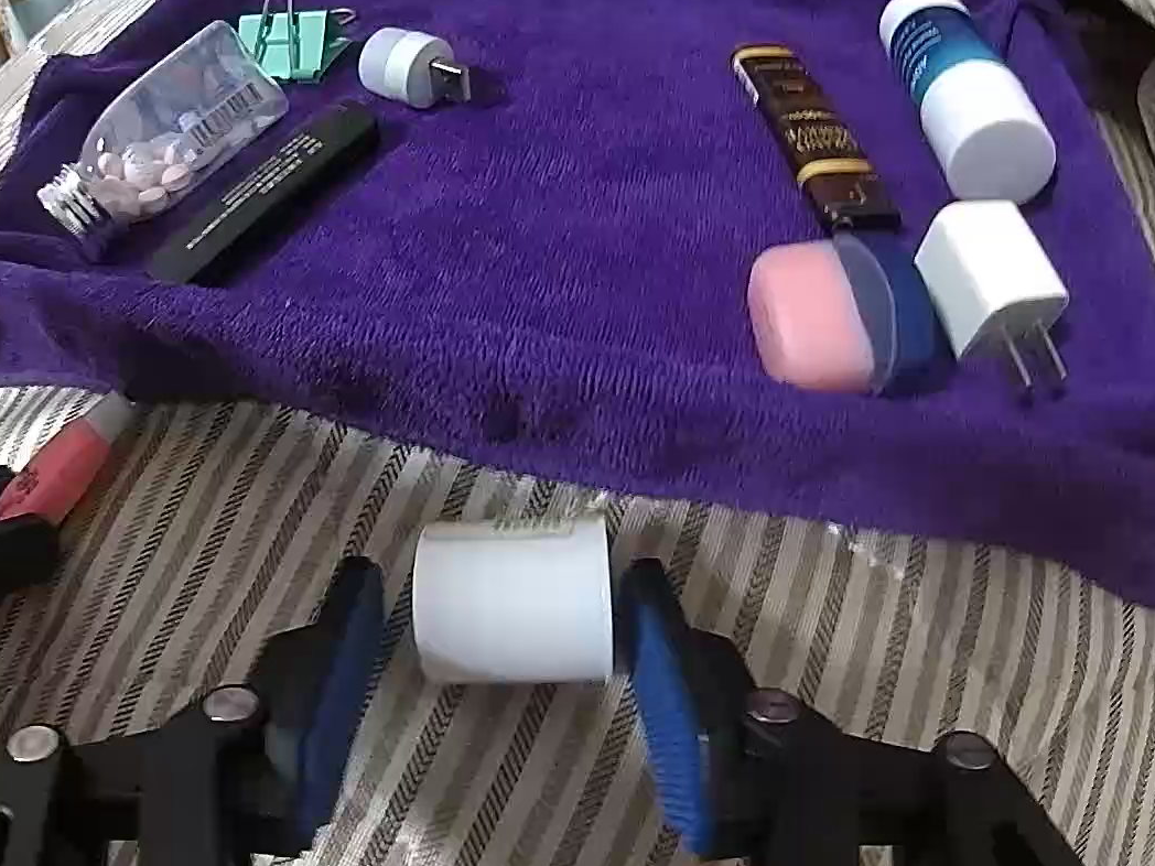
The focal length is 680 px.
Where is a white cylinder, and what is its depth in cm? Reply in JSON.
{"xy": [509, 599], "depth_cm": 10.2}
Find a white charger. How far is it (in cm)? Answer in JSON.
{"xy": [986, 271], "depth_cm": 11.5}
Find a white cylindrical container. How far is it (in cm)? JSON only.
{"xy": [986, 132], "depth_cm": 13.0}
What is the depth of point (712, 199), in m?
0.162
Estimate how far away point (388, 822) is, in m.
0.107
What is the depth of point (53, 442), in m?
0.143
